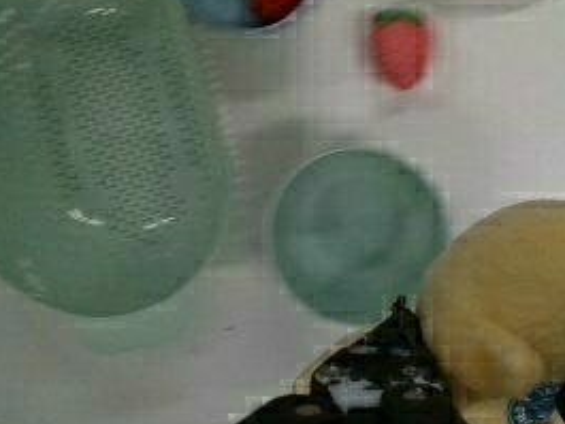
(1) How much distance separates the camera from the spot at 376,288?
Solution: 48.1cm
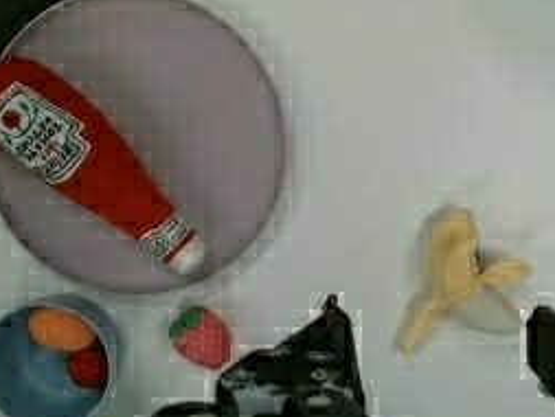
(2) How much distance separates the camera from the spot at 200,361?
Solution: 55.5cm
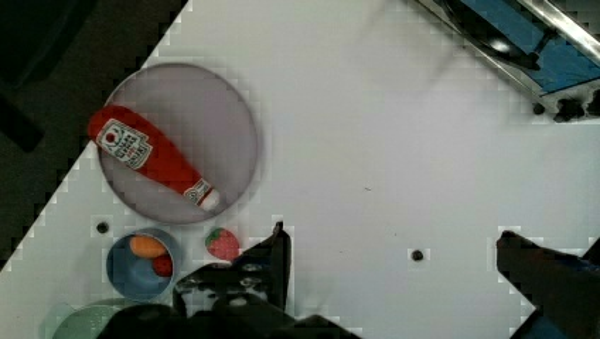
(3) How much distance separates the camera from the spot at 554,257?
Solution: 13.7cm
